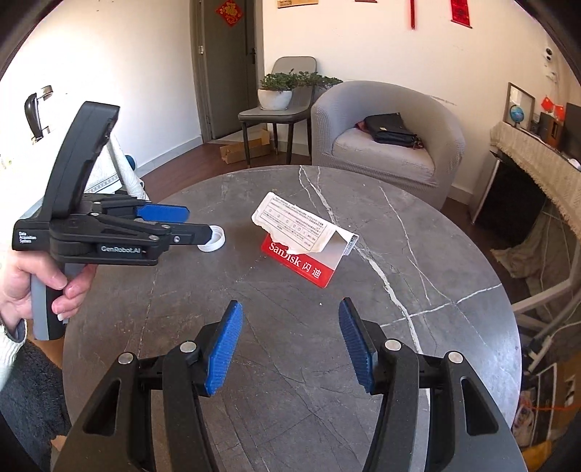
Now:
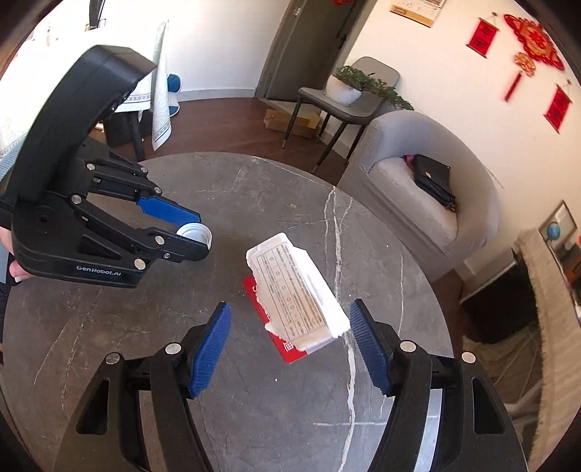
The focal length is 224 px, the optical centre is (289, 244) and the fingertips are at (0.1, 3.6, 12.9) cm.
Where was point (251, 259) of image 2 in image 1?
[257, 219]
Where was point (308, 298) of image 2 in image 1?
[307, 217]
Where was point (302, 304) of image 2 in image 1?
[305, 223]
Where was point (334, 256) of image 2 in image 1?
[323, 207]
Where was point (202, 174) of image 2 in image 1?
[194, 200]
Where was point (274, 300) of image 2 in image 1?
[285, 233]
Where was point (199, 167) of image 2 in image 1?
[190, 197]
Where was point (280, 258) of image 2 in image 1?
[276, 206]
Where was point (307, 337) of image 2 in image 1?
[319, 240]
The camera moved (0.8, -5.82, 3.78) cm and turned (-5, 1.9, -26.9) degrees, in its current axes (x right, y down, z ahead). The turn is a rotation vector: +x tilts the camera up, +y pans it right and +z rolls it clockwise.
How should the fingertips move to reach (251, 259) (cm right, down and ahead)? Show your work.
Same point in image 1: (257, 219)
Lens distortion: small
Corrected for the turn = (257, 219) rotated by (5, -1.9, 26.9) degrees = (269, 186)
Disparity in y = 186 - 259 = -73 px
Pixels from centre = 186 - 244 = -58 px
Depth = (focal length × move down - pixels from centre × move ahead) / disparity = (224 × (-5.82) - (-58) × 3.78) / (-73) = (-1303.68 - (-219.24)) / (-73) = -1084.44 / (-73) = 14.9 cm
Right of the camera = (x - centre x) × depth / focal length = (251 - 289) × 14.9 / 224 = -2.5 cm
Down from the camera = (y - centre y) × depth / focal length = (259 - 244) × 14.9 / 224 = 1.0 cm
Offset = (right, down, depth) - fingertips = (-2.5, 1.0, 14.9) - (0.1, 3.6, 12.9) = (-2.6, -2.6, 2.0) cm
Between the fingers? no
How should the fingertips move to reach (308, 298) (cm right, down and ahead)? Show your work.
Same point in image 1: (307, 217)
Lens distortion: small
Corrected for the turn = (307, 217) rotated by (5, -1.9, 26.9) degrees = (315, 207)
Disparity in y = 207 - 298 = -91 px
Pixels from centre = 207 - 244 = -37 px
Depth = (focal length × move down - pixels from centre × move ahead) / disparity = (224 × (-5.82) - (-37) × 3.78) / (-91) = (-1303.68 - (-139.86)) / (-91) = -1163.82 / (-91) = 12.8 cm
Right of the camera = (x - centre x) × depth / focal length = (308 - 289) × 12.8 / 224 = 1.1 cm
Down from the camera = (y - centre y) × depth / focal length = (298 - 244) × 12.8 / 224 = 3.1 cm
Offset = (right, down, depth) - fingertips = (1.1, 3.1, 12.8) - (0.1, 3.6, 12.9) = (1.0, -0.5, -0.1) cm
Between the fingers? yes
